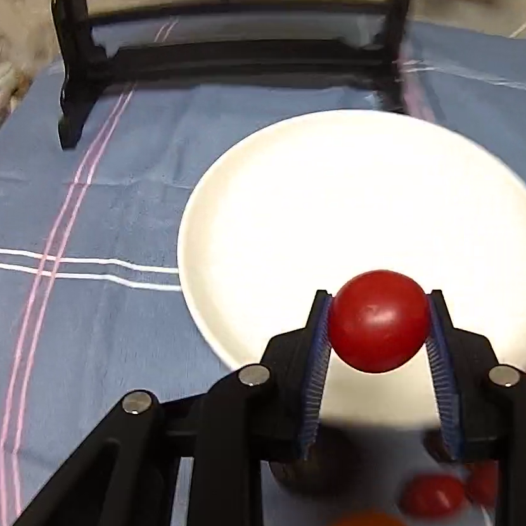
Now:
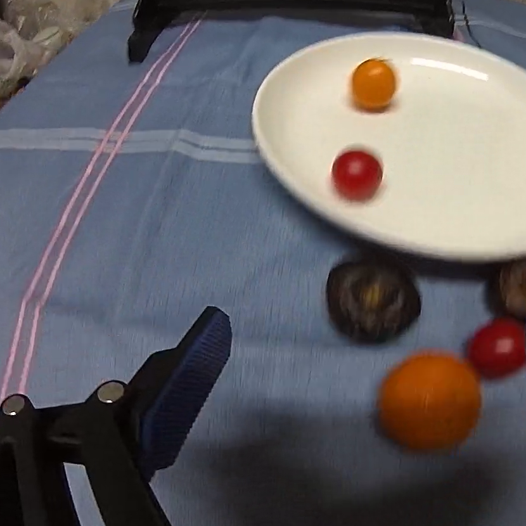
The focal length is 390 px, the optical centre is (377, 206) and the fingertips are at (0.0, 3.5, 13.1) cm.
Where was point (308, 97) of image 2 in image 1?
[239, 209]
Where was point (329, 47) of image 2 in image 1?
[262, 140]
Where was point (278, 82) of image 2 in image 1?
[207, 196]
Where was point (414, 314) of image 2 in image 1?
[349, 469]
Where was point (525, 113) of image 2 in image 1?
[477, 200]
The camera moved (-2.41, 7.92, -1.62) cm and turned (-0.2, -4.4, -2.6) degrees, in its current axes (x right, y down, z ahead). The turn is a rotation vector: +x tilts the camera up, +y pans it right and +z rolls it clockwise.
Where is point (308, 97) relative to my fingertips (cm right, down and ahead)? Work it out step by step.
Match in image 1: (239, 209)
Lens distortion: small
Without the rotation = (239, 209) rotated by (0.2, 4.4, 2.6) degrees = (272, 202)
Disparity in y = 202 - 97 = 105 px
Pixels from centre = 202 - 206 = -4 px
Depth = (focal length * move down - pixels from centre * move ahead) / disparity = (390 * 7.92 - (-4) * (-1.62)) / 105 = (3088.8 - 6.48) / 105 = 3082.32 / 105 = 29.4 cm
Right of the camera ≈ -5.4 cm
Down from the camera ≈ -8.5 cm
Offset = (right, down, depth) - fingertips = (-5.4, -8.5, 29.4) - (0.0, 3.5, 13.1) = (-5.4, -12.0, 16.3) cm
Between the fingers? no
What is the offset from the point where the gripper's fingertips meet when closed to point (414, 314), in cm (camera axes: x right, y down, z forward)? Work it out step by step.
Match in image 1: (349, 469)
Lens distortion: too large to triangulate
Estimated depth ≈ 17.8 cm
Right of the camera ≈ 1.7 cm
Down from the camera ≈ 5.1 cm
Offset = (right, down, depth) - fingertips = (1.7, 5.1, 17.8) - (0.0, 3.5, 13.1) = (1.7, 1.6, 4.7) cm
Between the fingers? no
